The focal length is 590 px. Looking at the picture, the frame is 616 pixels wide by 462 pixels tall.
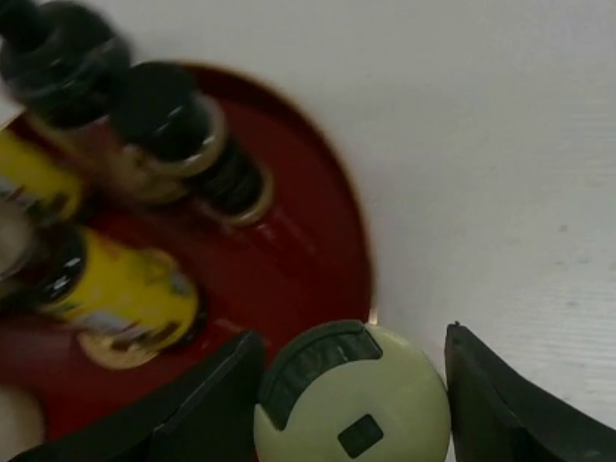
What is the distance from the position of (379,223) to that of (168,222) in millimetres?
129

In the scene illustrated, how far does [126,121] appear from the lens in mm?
260

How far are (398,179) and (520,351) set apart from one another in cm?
11.6

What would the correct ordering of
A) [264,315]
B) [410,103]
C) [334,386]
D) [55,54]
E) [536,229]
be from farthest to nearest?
1. [410,103]
2. [264,315]
3. [536,229]
4. [55,54]
5. [334,386]

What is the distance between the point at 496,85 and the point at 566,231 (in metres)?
0.10

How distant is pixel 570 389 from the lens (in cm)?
26.3

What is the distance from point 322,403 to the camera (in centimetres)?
11.6

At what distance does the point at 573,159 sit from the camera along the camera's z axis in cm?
30.2

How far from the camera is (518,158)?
31.2 centimetres

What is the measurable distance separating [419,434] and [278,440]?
0.03 metres

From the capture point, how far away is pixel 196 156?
0.28m

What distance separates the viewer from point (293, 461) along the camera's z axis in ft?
0.38

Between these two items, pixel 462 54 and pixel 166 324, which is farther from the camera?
pixel 462 54

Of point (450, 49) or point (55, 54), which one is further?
point (450, 49)

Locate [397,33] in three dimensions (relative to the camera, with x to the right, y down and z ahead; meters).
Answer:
(0.056, -0.122, 0.365)

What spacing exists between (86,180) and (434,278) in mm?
225

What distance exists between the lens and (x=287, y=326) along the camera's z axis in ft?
1.04

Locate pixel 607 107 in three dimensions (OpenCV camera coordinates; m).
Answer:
(0.164, -0.068, 0.306)

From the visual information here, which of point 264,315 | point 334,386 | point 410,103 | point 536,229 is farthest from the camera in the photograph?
point 410,103

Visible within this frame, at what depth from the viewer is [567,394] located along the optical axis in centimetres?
26.3

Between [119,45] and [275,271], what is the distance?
0.445 feet

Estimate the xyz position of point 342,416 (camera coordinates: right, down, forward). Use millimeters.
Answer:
(7, 37, 114)

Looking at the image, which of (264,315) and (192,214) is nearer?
(264,315)
